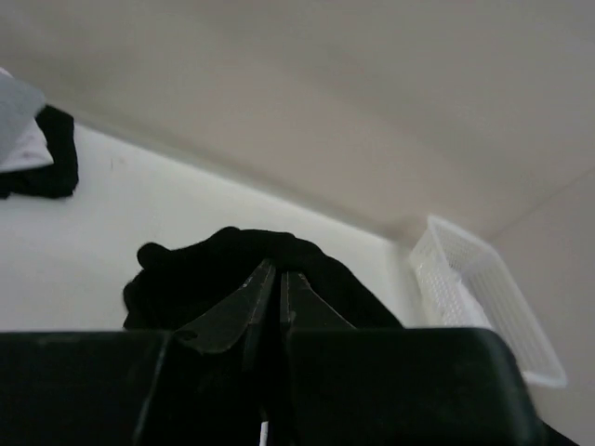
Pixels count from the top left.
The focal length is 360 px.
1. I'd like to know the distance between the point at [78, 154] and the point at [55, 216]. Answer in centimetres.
12.0 centimeters
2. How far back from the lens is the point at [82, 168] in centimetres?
50.8 centimeters
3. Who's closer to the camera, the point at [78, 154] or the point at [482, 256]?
the point at [78, 154]
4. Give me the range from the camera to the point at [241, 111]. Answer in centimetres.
60.4 centimeters
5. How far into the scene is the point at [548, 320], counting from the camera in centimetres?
75.4 centimeters
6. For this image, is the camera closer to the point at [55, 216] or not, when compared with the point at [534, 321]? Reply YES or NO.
YES
